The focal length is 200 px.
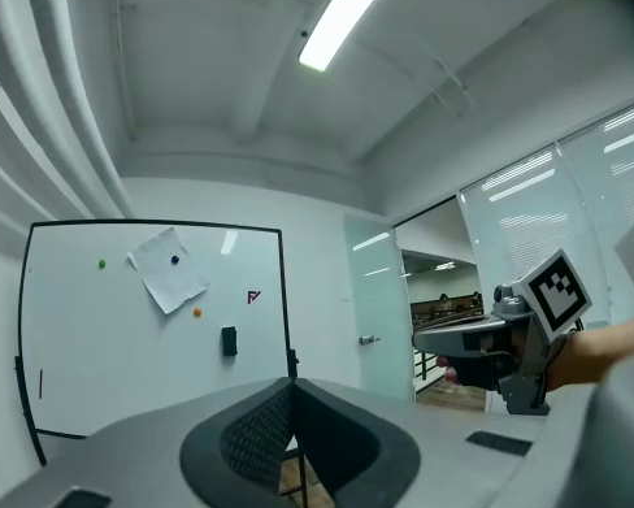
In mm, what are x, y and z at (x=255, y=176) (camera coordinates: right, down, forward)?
(-643, -853, 2012)

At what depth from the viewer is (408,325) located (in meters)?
2.30

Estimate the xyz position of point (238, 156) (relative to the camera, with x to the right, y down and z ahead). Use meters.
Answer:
(-0.832, -1.097, 1.987)

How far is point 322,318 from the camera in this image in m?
1.74

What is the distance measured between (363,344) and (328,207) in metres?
1.53

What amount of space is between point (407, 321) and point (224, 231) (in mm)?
2354

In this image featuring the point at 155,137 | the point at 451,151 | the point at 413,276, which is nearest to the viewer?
the point at 155,137

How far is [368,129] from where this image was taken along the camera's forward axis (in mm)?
2475

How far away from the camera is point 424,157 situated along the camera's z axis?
226.6 cm

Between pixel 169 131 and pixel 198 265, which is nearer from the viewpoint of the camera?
pixel 198 265

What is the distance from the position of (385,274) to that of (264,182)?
5.719ft

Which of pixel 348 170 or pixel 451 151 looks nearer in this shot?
pixel 451 151

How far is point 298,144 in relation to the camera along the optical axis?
2.49m

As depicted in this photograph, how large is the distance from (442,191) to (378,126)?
1.19 meters

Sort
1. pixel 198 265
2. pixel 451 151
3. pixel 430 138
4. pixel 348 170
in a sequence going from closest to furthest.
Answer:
pixel 198 265 → pixel 451 151 → pixel 430 138 → pixel 348 170

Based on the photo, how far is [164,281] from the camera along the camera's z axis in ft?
2.03

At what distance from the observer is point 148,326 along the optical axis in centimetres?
53.9

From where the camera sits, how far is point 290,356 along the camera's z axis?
31.02 inches

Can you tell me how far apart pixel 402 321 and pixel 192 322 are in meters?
2.31

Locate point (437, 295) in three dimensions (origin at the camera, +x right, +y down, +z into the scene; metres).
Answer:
(1.672, 0.529, 2.499)

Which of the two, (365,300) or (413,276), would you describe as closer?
(365,300)

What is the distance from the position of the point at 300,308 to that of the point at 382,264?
4.053ft

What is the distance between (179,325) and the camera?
60.4 centimetres
